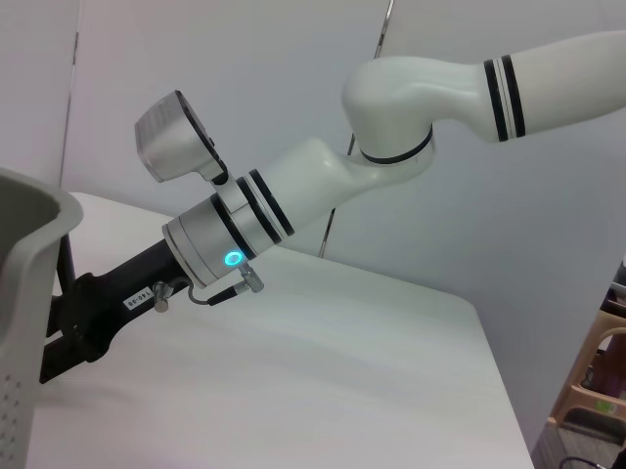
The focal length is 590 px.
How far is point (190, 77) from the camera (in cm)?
78.0
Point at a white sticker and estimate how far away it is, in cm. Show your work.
Position in the image: (142, 295)
Edges: (126, 306), (151, 290)
Size in the image = √((151 - 126)² + (306 - 290)²) = 30 px
Physical size ≈ 2.0 cm
Distance = focal length × physical size / size in the image = 590 × 2.0 / 30 = 39.3 cm
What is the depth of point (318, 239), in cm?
82.5
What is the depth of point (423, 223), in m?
0.80
